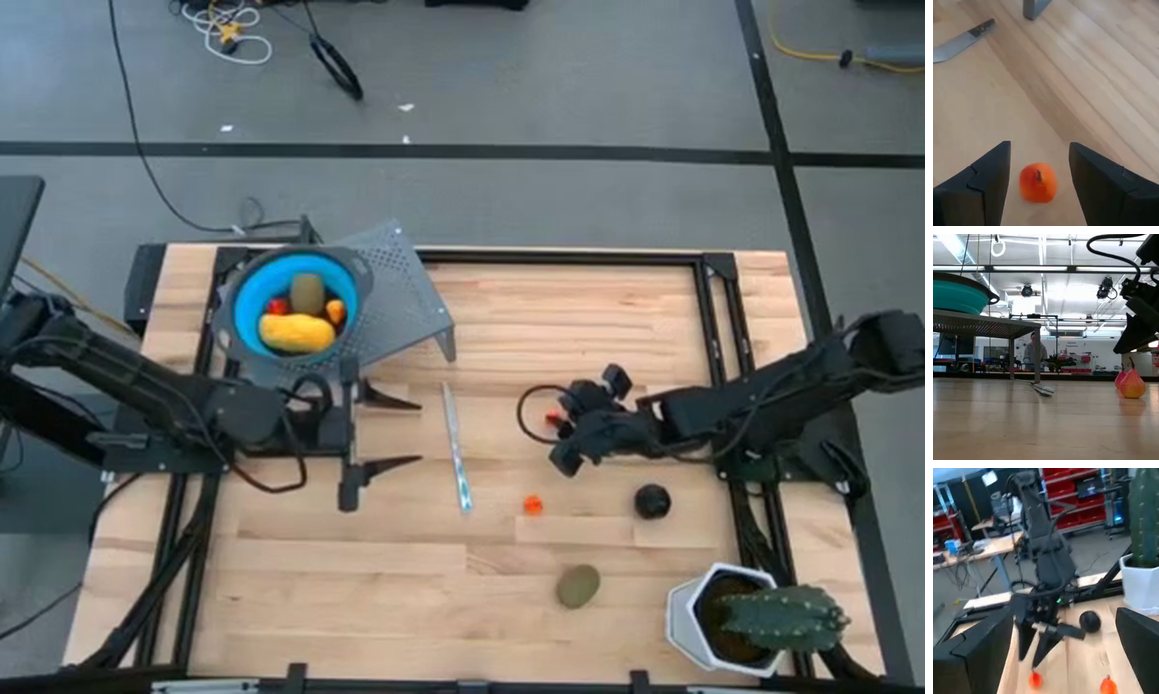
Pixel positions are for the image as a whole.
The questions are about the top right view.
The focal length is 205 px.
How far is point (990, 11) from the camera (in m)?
0.269
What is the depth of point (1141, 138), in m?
0.196
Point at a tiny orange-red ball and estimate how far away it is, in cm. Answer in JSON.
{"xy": [1038, 184], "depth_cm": 14.3}
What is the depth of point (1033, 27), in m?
0.260
